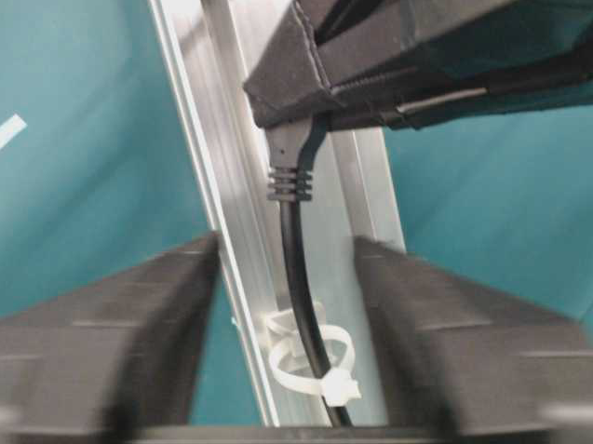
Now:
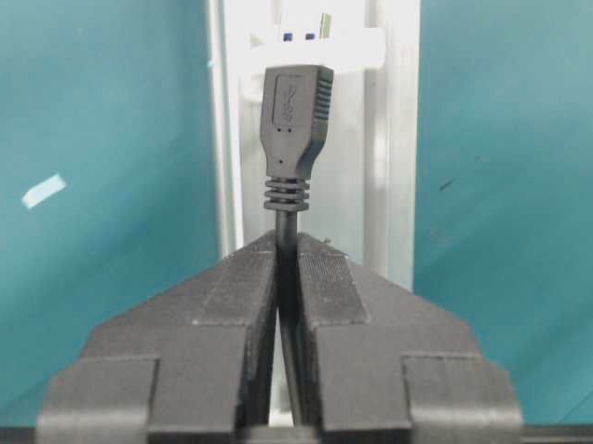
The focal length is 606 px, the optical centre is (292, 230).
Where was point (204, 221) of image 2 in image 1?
[172, 140]
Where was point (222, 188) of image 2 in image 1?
[181, 100]
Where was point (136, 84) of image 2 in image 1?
[77, 12]
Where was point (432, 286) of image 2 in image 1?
[422, 179]
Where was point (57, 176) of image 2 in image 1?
[17, 114]
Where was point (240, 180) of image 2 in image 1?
[187, 72]
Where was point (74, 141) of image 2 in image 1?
[27, 77]
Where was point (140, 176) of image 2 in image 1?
[99, 103]
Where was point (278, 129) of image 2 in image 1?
moved
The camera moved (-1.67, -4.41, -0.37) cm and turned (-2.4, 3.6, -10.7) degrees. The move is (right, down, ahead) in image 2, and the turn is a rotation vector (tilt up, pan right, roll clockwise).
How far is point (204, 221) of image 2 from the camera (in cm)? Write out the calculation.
In image 1: (172, 140)
Lens distortion: small
Corrected for the turn = (172, 140) rotated by (2.4, -3.6, 10.7) degrees = (153, 88)
Disparity in y = 88 - 221 = -133 px
Pixels from centre = 88 - 230 = -142 px
Depth = (focal length * move down - pixels from centre * move ahead) / disparity = (606 * (-4.41) - (-142) * (-0.37)) / (-133) = (-2672.46 - 52.54) / (-133) = -2725 / (-133) = 20.5 cm
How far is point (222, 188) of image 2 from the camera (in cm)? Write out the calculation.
In image 1: (181, 100)
Lens distortion: small
Corrected for the turn = (181, 100) rotated by (2.4, -3.6, 10.7) degrees = (169, 49)
Disparity in y = 49 - 188 = -139 px
Pixels from centre = 49 - 230 = -181 px
Depth = (focal length * move down - pixels from centre * move ahead) / disparity = (606 * (-4.41) - (-181) * (-0.37)) / (-139) = (-2672.46 - 66.97) / (-139) = -2739.43 / (-139) = 19.7 cm
